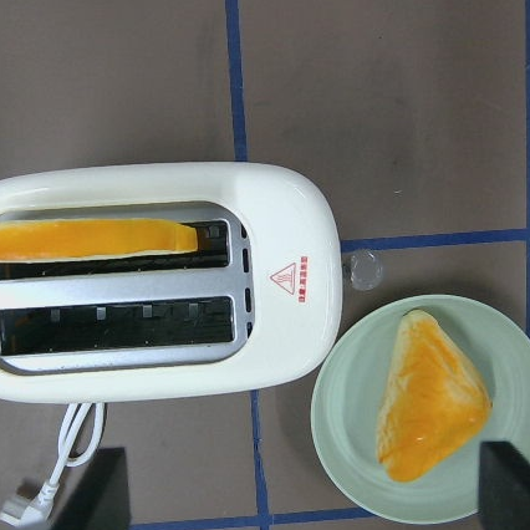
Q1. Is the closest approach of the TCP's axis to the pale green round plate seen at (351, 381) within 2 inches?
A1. No

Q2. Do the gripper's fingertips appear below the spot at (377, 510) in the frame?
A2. No

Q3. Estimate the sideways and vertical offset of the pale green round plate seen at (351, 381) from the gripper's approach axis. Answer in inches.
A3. 2.7 inches right; 3.6 inches down

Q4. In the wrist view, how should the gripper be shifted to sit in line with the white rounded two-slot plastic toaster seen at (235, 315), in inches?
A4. 0.9 inches left; 0.1 inches up

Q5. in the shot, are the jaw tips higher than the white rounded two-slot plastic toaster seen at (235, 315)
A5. No

